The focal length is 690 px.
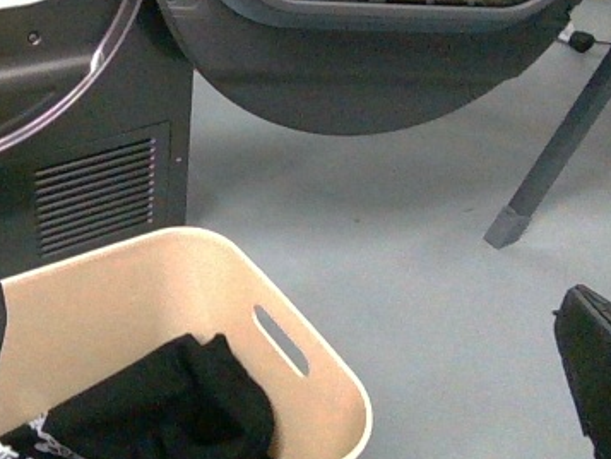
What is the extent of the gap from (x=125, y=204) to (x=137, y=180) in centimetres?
3.4

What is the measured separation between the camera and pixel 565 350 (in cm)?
10.6

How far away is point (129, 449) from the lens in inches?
22.01

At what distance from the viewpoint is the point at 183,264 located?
0.61 metres

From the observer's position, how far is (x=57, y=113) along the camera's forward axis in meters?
0.68

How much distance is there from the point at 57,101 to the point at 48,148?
0.183 feet

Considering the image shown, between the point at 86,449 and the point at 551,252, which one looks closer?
the point at 86,449

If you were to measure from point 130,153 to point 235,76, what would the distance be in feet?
0.51

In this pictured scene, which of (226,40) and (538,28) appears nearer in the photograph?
(226,40)

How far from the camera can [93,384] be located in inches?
23.54

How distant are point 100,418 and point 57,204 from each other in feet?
0.93

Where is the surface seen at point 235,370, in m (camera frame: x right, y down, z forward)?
(-0.061, 0.121, 0.594)

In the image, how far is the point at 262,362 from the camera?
1.905ft

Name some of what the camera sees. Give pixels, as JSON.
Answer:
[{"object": "hamper", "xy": [327, 434]}]

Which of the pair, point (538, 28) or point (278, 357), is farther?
point (538, 28)

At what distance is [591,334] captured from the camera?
99mm

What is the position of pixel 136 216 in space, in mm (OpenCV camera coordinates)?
(-210, -16, 831)

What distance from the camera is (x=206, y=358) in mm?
601
